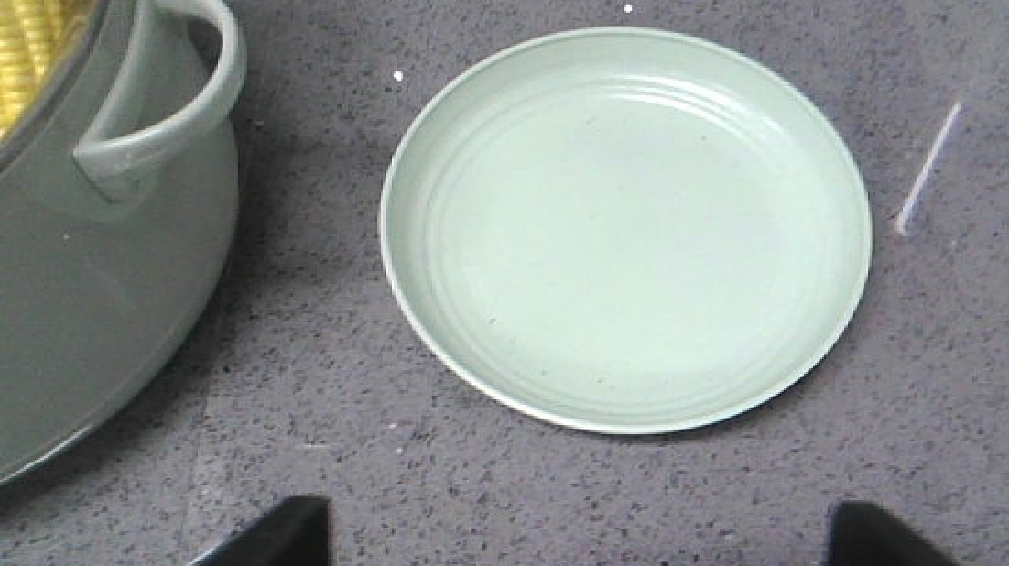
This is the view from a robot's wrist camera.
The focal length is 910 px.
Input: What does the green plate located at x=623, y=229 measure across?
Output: around 20 cm
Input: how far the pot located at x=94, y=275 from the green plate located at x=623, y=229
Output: around 20 cm
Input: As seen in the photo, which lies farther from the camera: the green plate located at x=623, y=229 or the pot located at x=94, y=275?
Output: the green plate
